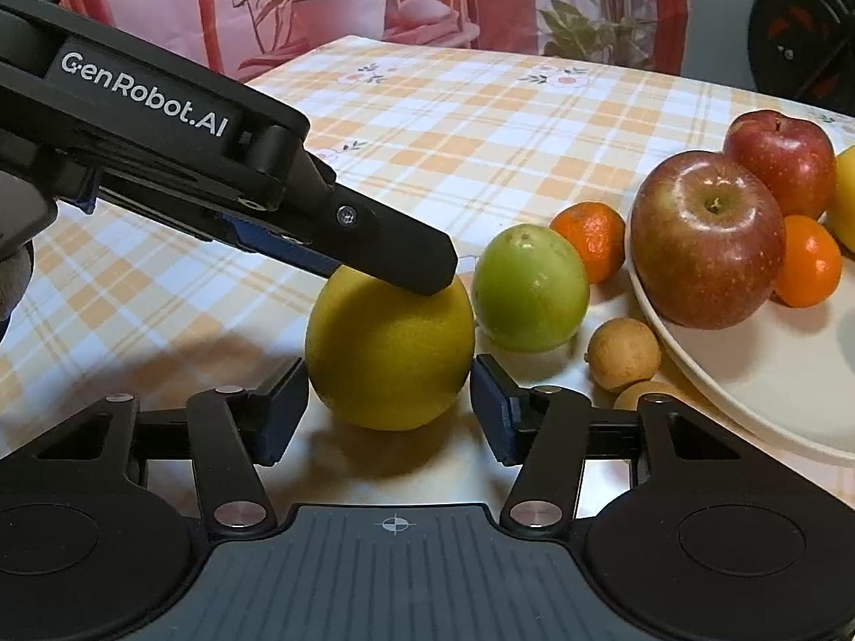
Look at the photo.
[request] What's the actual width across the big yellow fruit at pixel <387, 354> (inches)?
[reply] 2 in.
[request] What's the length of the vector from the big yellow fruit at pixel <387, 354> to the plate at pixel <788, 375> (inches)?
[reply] 6 in.
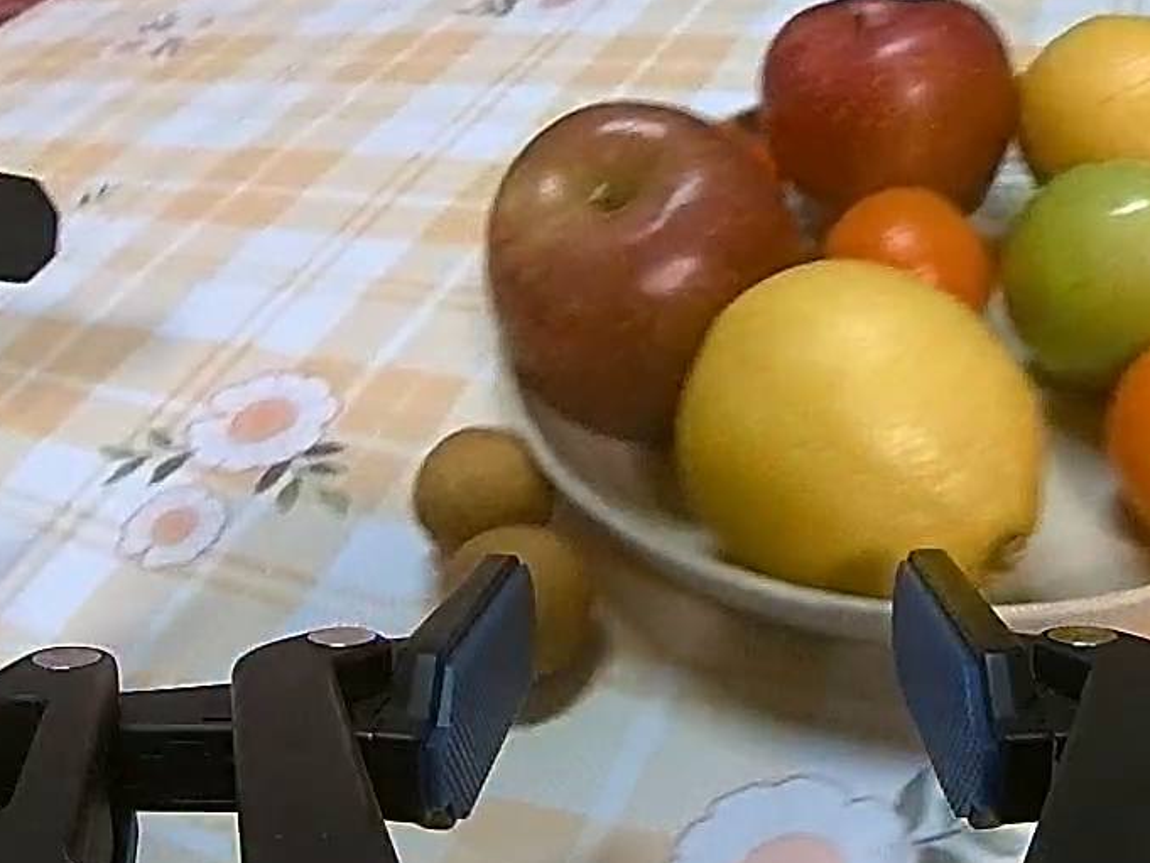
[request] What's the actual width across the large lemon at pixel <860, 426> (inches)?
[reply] 2 in.
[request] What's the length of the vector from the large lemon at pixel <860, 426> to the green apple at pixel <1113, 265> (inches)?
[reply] 3 in.
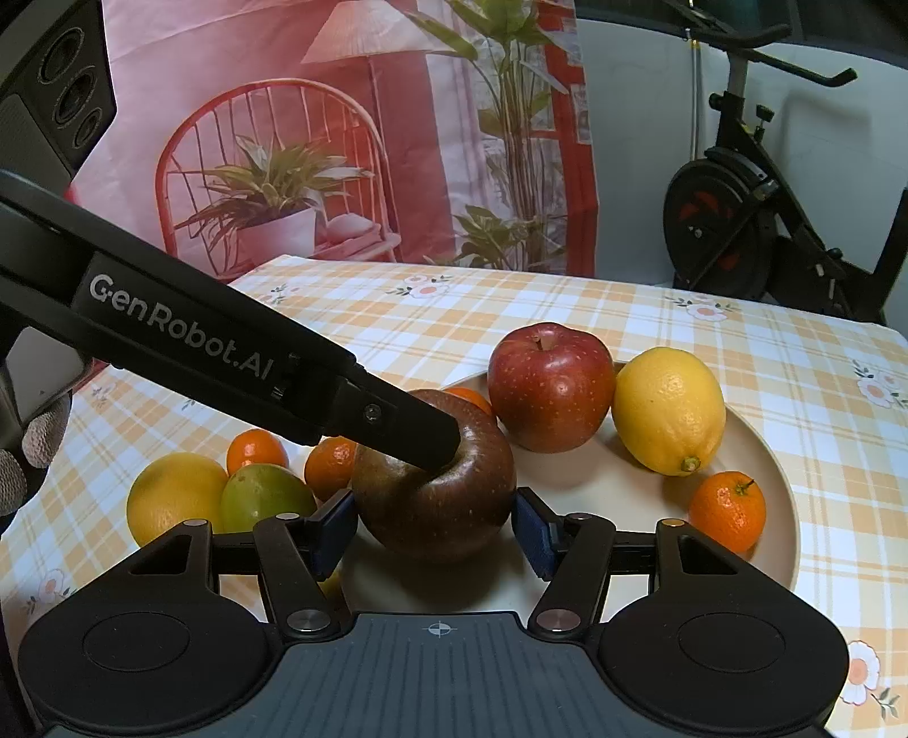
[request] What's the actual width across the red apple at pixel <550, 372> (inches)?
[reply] 2 in.
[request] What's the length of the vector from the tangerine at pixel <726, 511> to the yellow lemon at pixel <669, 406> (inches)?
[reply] 2 in.
